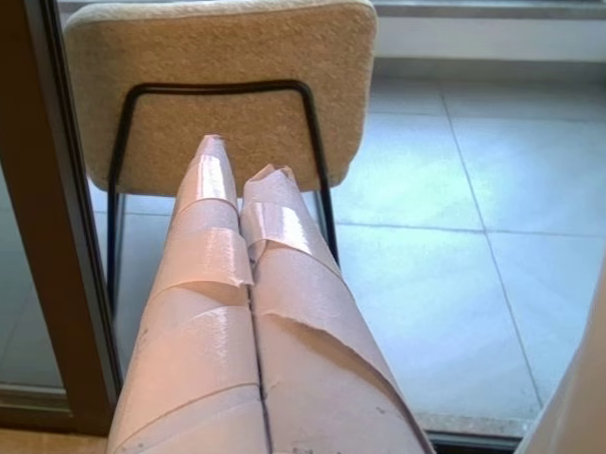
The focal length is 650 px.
Measured in 3D, the distance from the spot at [479, 160] to the spot at [578, 0] is 0.7 metres.
The distance from the camera to the spot at [98, 23] is 1.1 metres.
The segment joining the spot at [98, 23] and the spot at [22, 344] has a length of 0.6 metres.
Between the spot at [557, 178] and the spot at [22, 344], the one more in the foreground is the spot at [22, 344].
The spot at [479, 160] lies at roughly 2.2 metres from the camera.
The camera sees the spot at [421, 56] at a depth of 2.5 metres.
The spot at [525, 98] appears at a camera distance of 2.5 metres.
